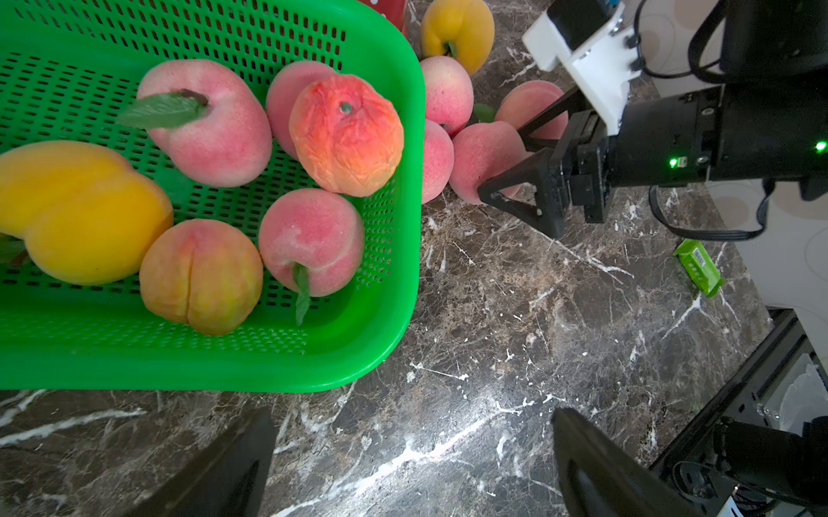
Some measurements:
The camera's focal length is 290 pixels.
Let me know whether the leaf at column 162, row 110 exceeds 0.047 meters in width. No.
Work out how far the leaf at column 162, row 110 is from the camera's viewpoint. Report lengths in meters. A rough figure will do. 0.18 meters.
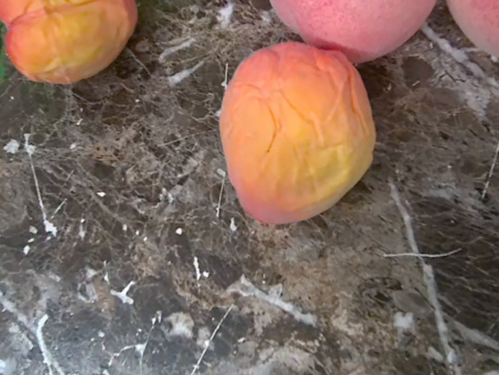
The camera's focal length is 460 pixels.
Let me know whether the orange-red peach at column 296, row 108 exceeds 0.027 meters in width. Yes.
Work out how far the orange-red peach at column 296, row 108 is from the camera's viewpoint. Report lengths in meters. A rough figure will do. 0.17 meters.
